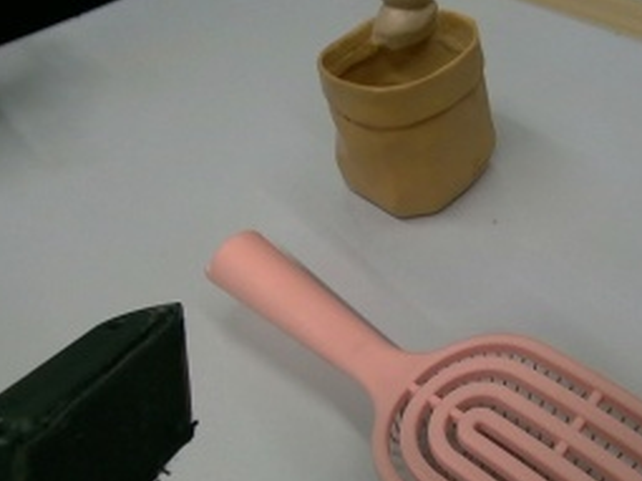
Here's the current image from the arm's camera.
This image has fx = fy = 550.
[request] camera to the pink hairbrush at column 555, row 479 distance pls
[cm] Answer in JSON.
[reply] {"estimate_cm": 16.6}
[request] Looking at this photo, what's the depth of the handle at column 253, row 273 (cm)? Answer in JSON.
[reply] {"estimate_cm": 23.0}
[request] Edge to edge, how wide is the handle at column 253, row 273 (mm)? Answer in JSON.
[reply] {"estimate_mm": 24}
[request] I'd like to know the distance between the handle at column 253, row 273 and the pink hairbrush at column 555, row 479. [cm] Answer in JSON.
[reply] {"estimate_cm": 14.2}
